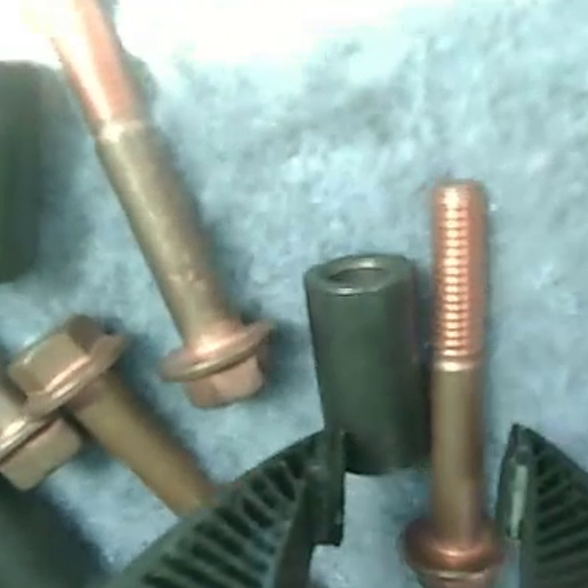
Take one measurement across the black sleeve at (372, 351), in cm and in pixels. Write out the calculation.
Physical size ~ 3.7 cm
Opposite edges: (359, 253), (390, 471)
Size in pixels = sqrt((390 - 359)**2 + (471 - 253)**2) = 220 px
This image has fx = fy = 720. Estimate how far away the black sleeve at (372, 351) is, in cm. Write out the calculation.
Depth = focal length * physical size / size in pixels = 720 * 3.7 / 220 = 12.1 cm
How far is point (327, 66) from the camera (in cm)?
11.0
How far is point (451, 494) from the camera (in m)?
0.13
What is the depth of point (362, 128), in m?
0.11
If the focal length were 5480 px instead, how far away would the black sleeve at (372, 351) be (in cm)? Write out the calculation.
Depth = focal length * physical size / size in pixels = 5480 * 3.7 / 220 = 92.2 cm
